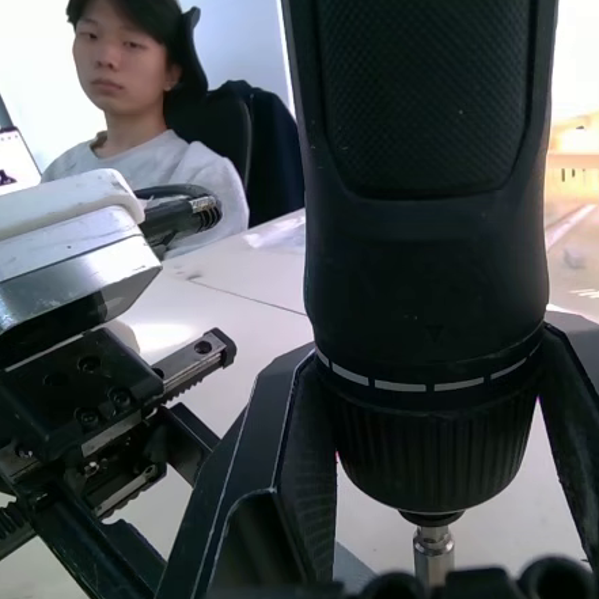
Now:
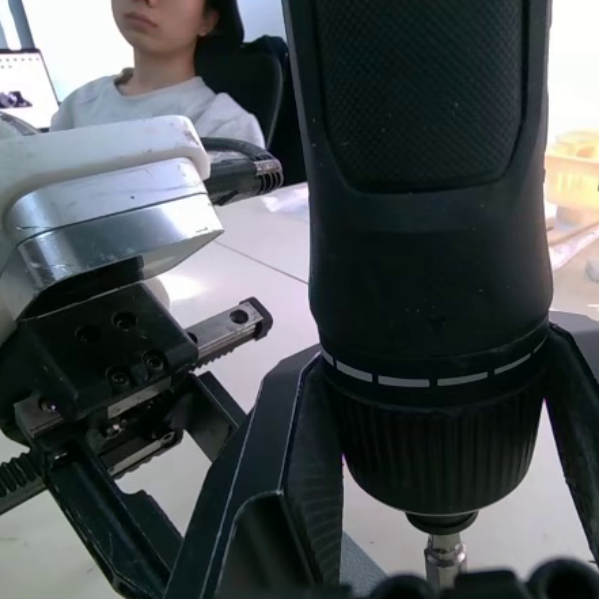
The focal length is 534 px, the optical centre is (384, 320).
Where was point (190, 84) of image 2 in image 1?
[163, 138]
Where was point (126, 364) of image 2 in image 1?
[94, 403]
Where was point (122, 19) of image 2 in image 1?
[89, 86]
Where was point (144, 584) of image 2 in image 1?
out of view
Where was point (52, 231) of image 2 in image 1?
out of view
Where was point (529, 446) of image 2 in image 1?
on the gripper
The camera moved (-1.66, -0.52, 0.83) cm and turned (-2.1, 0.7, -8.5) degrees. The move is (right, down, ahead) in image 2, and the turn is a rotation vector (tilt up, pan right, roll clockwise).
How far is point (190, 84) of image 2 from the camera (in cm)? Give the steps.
Match in image 1: (163, 138)
Lens distortion: small
With the camera's turn undone = (163, 138) rotated by (2.1, -0.7, 8.5) degrees = (184, 83)
Parallax in x = 184 - 190 = -6 px, too small to triangulate
Depth ≈ 99.9 cm
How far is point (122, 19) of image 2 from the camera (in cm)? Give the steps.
Match in image 1: (89, 86)
Lens distortion: too large to triangulate
Depth ≈ 92.4 cm
